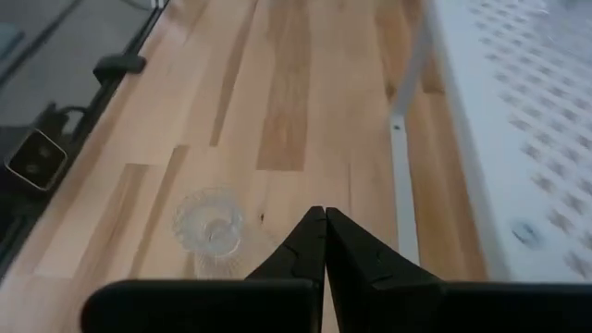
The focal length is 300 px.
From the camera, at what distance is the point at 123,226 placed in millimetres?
259

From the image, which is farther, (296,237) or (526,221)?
(526,221)

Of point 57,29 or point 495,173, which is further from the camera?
point 57,29

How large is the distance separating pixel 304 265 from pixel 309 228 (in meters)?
0.020

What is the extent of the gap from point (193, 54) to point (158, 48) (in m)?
0.052

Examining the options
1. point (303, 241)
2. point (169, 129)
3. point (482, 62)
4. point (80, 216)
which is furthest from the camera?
point (169, 129)

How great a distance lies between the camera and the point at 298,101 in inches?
13.34

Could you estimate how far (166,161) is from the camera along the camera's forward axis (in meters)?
0.297

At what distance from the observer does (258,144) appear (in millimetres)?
305

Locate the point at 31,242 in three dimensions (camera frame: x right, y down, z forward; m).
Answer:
(-0.223, 0.062, 0.253)

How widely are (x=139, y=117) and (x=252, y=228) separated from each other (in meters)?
0.188

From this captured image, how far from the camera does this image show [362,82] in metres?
0.353

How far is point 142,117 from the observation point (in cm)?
33.1

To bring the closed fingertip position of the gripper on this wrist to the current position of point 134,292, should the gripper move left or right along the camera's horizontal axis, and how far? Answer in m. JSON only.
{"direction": "left", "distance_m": 0.029}

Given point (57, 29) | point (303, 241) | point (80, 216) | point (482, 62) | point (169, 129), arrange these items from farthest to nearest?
point (57, 29)
point (169, 129)
point (80, 216)
point (482, 62)
point (303, 241)

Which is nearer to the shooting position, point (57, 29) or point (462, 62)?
point (462, 62)

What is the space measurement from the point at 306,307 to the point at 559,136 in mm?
150

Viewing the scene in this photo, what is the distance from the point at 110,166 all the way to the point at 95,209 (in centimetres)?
4.7

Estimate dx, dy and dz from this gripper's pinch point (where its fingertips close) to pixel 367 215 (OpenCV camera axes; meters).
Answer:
(0.050, 0.021, 0.150)

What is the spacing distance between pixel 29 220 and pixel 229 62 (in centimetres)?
26.2

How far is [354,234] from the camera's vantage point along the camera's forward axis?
80 millimetres

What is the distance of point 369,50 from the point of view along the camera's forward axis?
15.22 inches

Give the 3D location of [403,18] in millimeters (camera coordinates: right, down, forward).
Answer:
(152, -215, 427)

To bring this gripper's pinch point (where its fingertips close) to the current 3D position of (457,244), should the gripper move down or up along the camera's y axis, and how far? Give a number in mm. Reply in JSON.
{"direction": "down", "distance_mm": 42}

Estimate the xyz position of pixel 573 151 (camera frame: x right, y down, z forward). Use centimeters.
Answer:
(11.6, -0.8, 12.5)

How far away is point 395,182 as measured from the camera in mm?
277

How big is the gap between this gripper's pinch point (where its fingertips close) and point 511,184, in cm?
7.5
